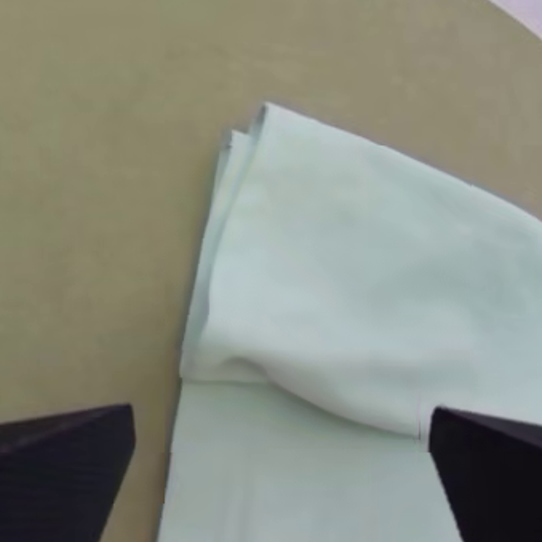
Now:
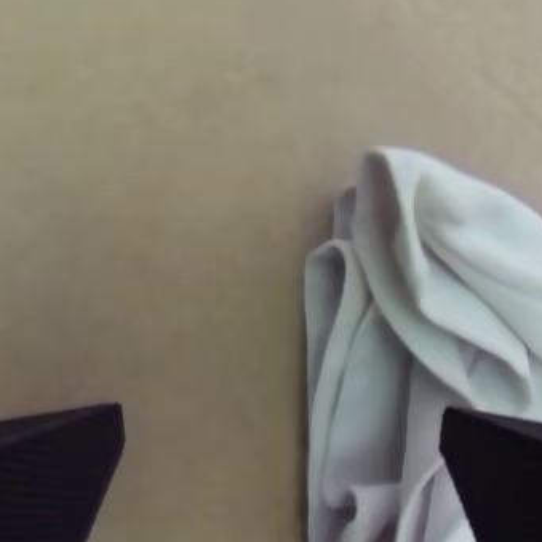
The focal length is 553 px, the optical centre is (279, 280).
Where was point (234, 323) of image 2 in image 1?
[162, 182]
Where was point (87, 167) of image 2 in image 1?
[89, 78]
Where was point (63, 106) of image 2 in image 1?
[82, 46]
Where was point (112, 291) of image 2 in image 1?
[86, 146]
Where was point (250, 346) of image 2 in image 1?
[171, 198]
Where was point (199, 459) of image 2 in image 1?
[116, 263]
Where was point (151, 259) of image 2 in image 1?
[115, 134]
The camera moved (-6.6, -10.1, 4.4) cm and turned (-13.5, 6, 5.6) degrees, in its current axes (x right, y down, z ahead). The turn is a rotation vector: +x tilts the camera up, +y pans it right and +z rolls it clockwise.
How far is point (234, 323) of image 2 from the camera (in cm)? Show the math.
Same point in image 1: (162, 182)
Lens distortion: small
With the camera's turn undone = (162, 182) rotated by (13.5, -6, -5.6) degrees = (72, 50)
Parallax in y = 50 - 323 = -273 px
Pixels from centre = 50 - 280 = -230 px
Depth = (focal length × move down - pixels from centre × move ahead) / parallax = (553 × (-10.1) - (-230) × 4.4) / (-273) = (-5585.3 - (-1012)) / (-273) = -4573.3 / (-273) = 16.8 cm
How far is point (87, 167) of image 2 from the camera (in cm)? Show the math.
Same point in image 1: (89, 78)
Lens distortion: too large to triangulate
Estimated depth ≈ 15.1 cm
